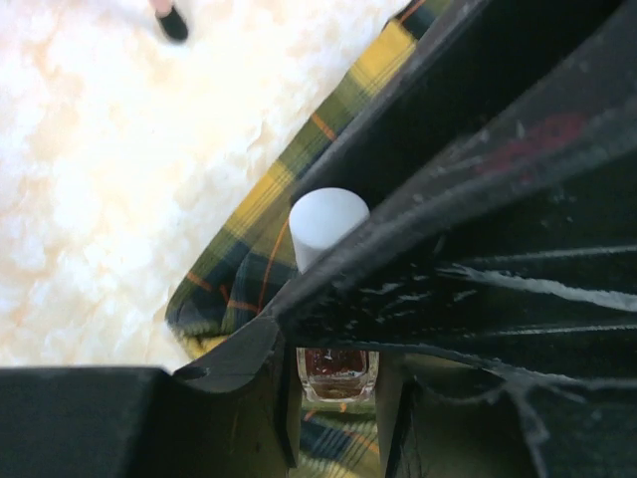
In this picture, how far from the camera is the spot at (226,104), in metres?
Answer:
It's about 0.355 m away.
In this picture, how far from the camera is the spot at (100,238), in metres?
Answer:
It's about 0.344 m away.
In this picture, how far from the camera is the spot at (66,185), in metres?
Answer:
It's about 0.352 m away.
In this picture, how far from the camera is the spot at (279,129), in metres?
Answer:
It's about 0.349 m away.
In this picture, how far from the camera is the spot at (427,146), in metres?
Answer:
It's about 0.092 m away.
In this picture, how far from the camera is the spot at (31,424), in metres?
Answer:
It's about 0.032 m away.
